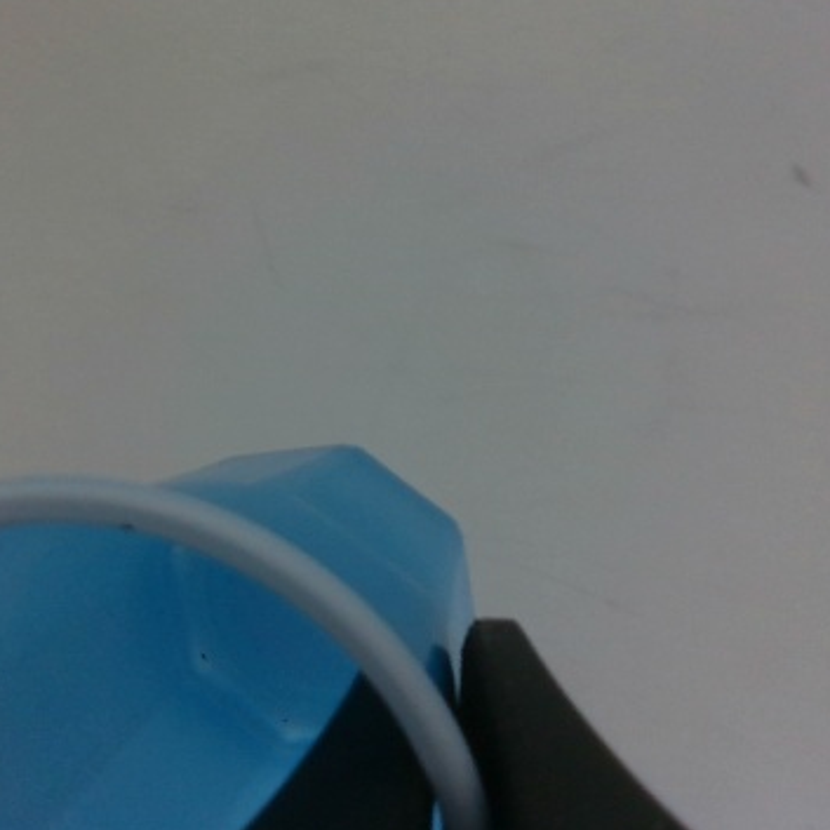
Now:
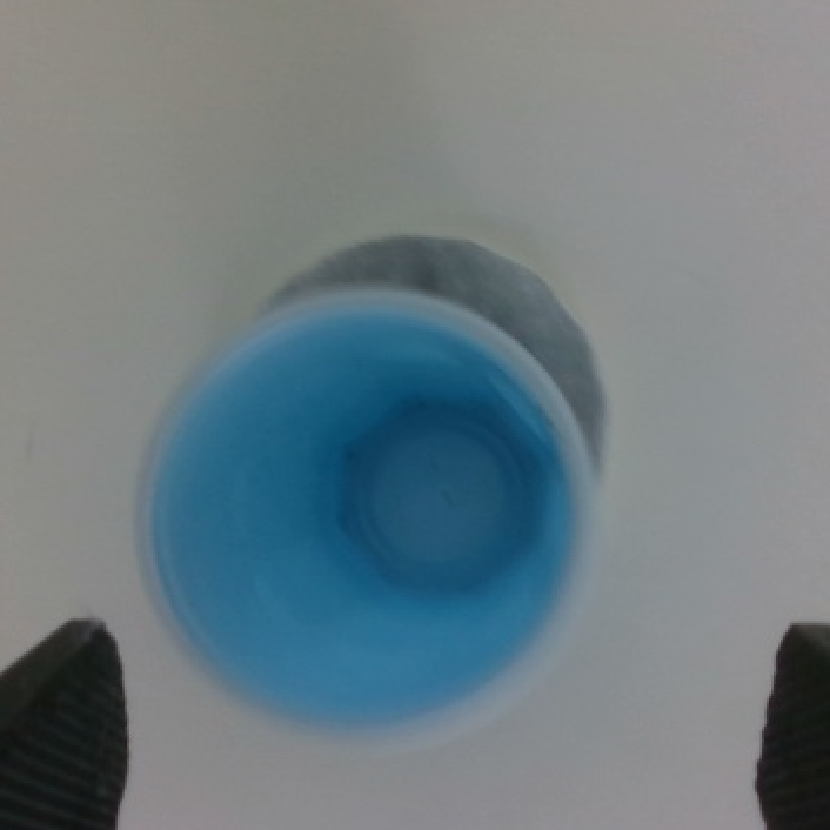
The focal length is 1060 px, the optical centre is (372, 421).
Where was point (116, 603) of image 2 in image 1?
out of view
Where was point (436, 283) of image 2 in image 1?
out of view
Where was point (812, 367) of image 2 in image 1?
out of view
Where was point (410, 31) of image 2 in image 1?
out of view
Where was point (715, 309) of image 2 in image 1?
out of view
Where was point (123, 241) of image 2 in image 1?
out of view
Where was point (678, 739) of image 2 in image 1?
[32, 252]
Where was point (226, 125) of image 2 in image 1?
out of view
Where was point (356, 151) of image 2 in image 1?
out of view
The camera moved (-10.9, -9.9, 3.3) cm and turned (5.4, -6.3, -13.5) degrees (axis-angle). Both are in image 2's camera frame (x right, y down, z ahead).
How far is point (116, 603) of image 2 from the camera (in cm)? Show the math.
Match in image 1: out of view, so can't triangulate
Depth by eye ≈ 24.9 cm
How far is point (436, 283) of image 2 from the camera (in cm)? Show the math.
Match in image 1: out of view, so can't triangulate
Depth by eye ≈ 23.3 cm
